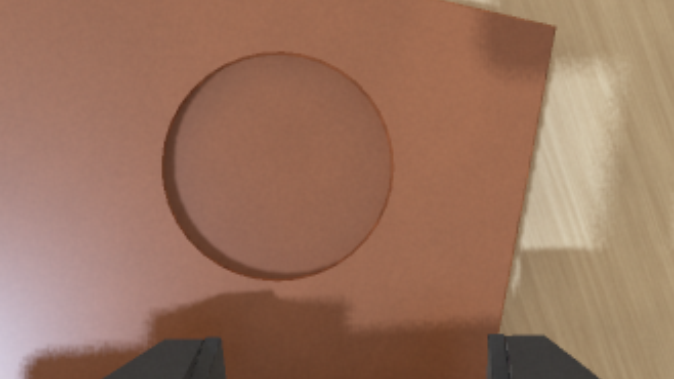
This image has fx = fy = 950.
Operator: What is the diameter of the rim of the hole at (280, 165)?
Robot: about 1.4 inches
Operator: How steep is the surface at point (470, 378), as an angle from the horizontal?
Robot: about 0 deg
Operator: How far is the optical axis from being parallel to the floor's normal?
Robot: about 4 deg
